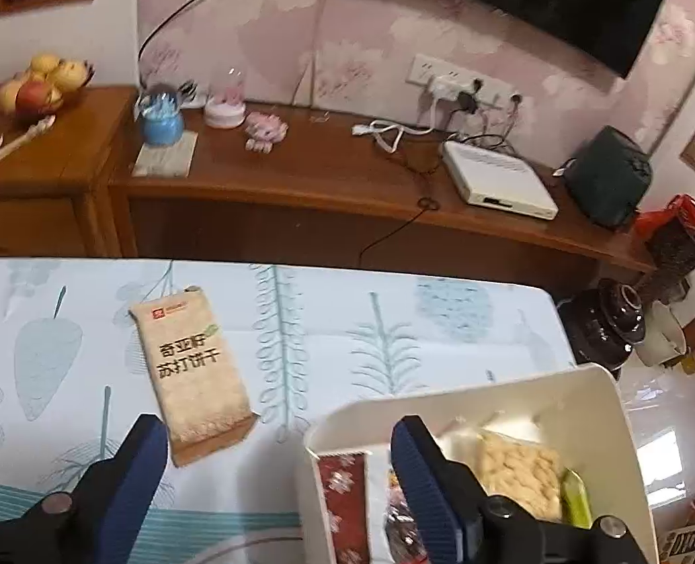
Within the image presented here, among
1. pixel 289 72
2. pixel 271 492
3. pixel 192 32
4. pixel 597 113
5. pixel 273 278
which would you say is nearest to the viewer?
pixel 271 492

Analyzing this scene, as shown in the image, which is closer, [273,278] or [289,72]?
[273,278]

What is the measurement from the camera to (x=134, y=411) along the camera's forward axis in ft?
0.817

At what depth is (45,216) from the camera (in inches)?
25.78

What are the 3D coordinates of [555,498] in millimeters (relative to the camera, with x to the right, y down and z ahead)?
(168, 158, 258)

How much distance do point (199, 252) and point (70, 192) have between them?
0.421m

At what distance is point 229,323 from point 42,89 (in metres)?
0.745

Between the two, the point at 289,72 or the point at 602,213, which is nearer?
the point at 289,72

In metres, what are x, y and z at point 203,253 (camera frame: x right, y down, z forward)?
(-0.366, -0.077, 1.016)

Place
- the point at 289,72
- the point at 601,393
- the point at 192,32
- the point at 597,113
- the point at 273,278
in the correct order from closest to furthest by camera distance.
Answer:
1. the point at 601,393
2. the point at 273,278
3. the point at 192,32
4. the point at 289,72
5. the point at 597,113

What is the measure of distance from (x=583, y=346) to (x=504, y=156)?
64.7 cm

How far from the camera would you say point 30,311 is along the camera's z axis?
0.874 ft

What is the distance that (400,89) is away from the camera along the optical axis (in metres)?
1.115

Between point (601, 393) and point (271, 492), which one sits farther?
point (601, 393)

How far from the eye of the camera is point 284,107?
110.0cm

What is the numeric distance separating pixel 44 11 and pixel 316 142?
2.582 feet

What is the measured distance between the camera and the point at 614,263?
1.187 m

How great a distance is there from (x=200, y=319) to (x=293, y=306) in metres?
0.080

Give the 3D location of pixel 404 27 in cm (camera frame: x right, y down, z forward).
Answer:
(18.2, -68.1, 95.9)

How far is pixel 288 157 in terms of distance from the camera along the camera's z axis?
954 millimetres

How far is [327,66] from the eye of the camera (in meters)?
1.036

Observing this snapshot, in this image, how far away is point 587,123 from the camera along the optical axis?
1216 millimetres

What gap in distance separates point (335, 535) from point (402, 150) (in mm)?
1036
